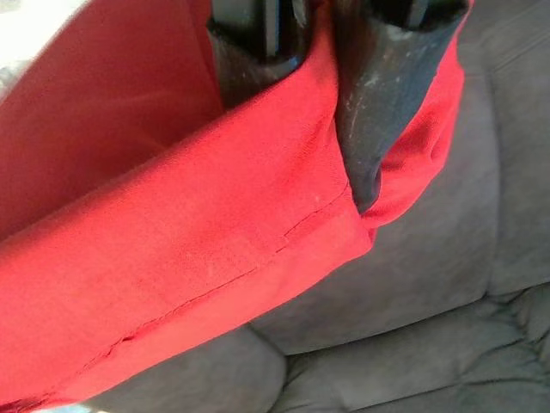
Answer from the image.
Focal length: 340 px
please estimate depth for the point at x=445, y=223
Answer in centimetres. 49.6
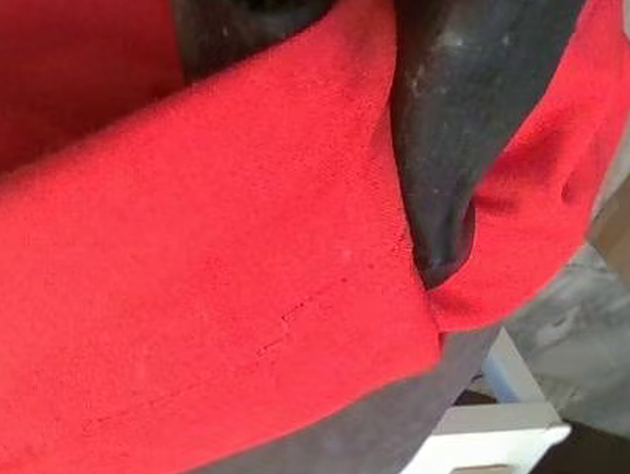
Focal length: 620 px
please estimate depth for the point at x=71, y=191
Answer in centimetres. 5.5
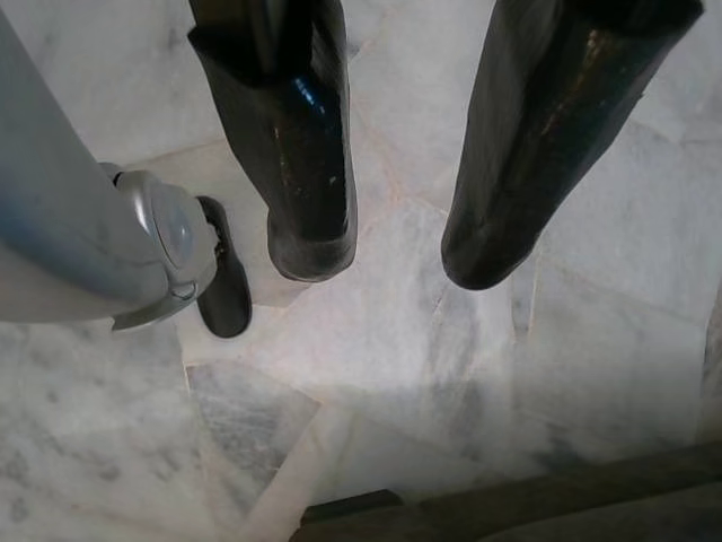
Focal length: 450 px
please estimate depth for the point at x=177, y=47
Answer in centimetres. 60.4
